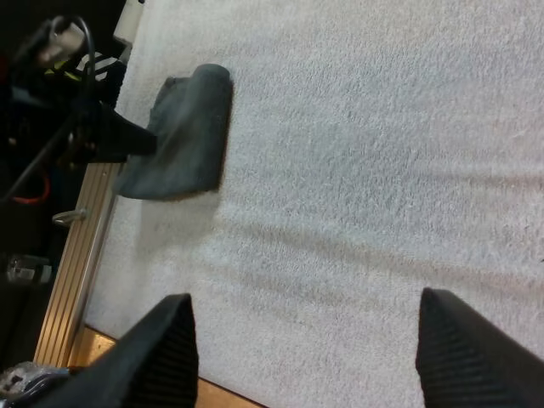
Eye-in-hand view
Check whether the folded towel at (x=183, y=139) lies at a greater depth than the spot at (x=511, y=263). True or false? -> true
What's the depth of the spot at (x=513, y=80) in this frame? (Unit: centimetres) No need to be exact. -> approximately 36 centimetres
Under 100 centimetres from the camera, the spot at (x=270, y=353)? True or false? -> true
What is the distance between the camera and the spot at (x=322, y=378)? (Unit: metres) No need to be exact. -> approximately 0.40 metres
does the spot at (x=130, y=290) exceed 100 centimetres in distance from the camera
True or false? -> false
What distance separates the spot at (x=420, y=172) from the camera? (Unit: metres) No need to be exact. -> approximately 0.39 metres
